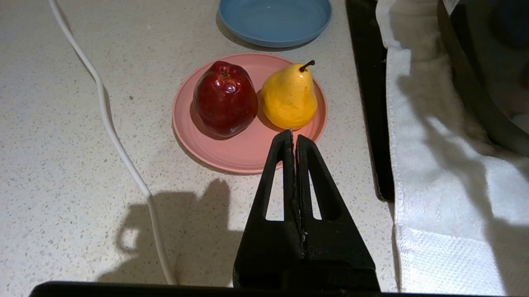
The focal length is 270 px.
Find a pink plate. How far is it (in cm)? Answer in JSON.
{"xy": [236, 154], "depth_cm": 31.8}
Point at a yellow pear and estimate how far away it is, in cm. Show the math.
Position in the image: (289, 99)
Edge pixels: (261, 97), (314, 94)
Apparent span = sqrt((314 - 261)^2 + (97 - 94)^2) = 53 px
True span ≈ 6.1 cm
Distance = focal length * true span / apparent span = 270 * 6.1 / 53 = 31.1 cm
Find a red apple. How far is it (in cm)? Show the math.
Position in the image: (225, 97)
Edge pixels: (209, 68), (242, 130)
Apparent span = sqrt((242 - 209)^2 + (130 - 68)^2) = 70 px
True span ≈ 7.5 cm
Distance = focal length * true span / apparent span = 270 * 7.5 / 70 = 28.9 cm
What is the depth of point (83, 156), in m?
0.313
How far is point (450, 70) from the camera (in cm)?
39.8
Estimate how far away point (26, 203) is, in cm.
28.1
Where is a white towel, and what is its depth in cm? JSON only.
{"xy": [461, 178], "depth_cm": 31.1}
